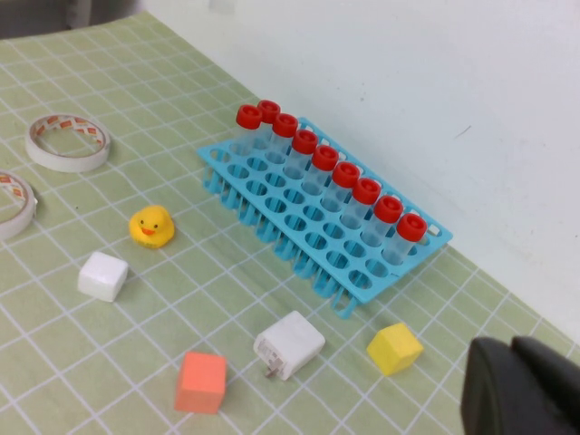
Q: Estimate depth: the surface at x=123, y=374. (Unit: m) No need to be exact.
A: Approximately 0.48 m
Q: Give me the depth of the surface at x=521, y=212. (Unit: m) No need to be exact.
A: Approximately 0.68 m
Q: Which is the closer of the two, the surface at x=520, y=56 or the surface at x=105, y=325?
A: The surface at x=105, y=325
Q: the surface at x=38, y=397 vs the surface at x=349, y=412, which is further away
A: The surface at x=349, y=412
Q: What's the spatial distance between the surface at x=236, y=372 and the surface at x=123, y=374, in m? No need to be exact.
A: Approximately 0.10 m
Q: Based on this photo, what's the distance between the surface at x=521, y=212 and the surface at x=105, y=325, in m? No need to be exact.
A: Approximately 0.50 m
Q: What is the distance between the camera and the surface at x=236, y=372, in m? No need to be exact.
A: Approximately 0.51 m
